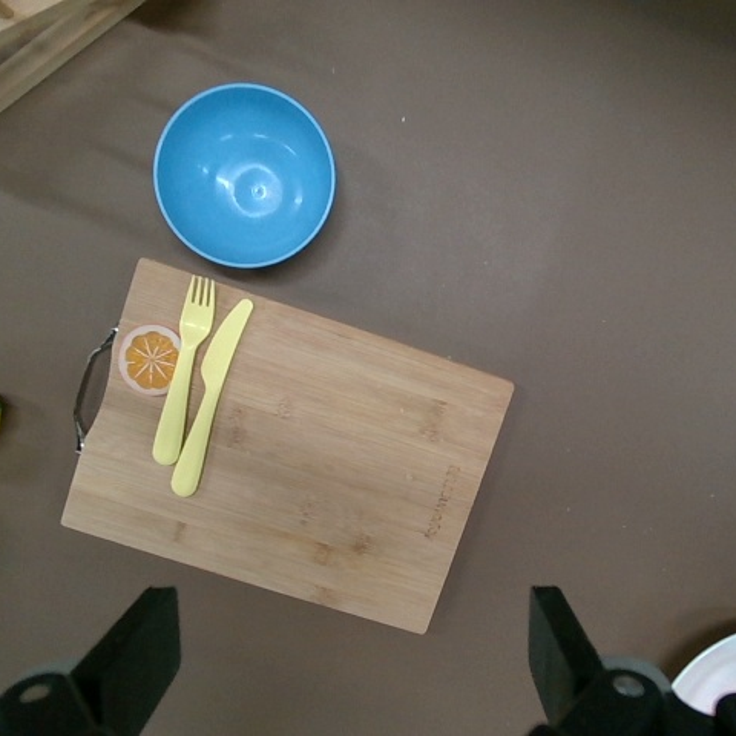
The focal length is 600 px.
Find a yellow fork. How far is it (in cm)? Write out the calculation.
Pixel: (198, 307)
Opposite edges: (166, 463), (206, 277)
Apparent size = √((206 - 166)² + (463 - 277)²) = 190 px
True size ≈ 15.9 cm
Depth = focal length · true size / apparent size = 600 · 15.9 / 190 = 50.2 cm
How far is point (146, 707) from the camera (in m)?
0.13
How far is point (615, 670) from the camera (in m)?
0.11
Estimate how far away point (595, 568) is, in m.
0.54
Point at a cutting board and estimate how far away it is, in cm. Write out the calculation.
Pixel: (351, 445)
Opposite edges: (105, 392), (472, 508)
Apparent size = √((472 - 105)² + (508 - 392)²) = 385 px
True size ≈ 32.6 cm
Depth = focal length · true size / apparent size = 600 · 32.6 / 385 = 50.8 cm
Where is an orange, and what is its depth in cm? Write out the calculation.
Pixel: (151, 348)
Opposite edges: (138, 390), (156, 326)
Apparent size = √((156 - 138)² + (390 - 326)²) = 66 px
True size ≈ 5.6 cm
Depth = focal length · true size / apparent size = 600 · 5.6 / 66 = 50.9 cm
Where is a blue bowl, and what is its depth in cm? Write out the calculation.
Pixel: (243, 164)
Opposite edges: (179, 110), (309, 240)
Apparent size = √((309 - 179)² + (240 - 110)²) = 184 px
True size ≈ 13.4 cm
Depth = focal length · true size / apparent size = 600 · 13.4 / 184 = 43.7 cm
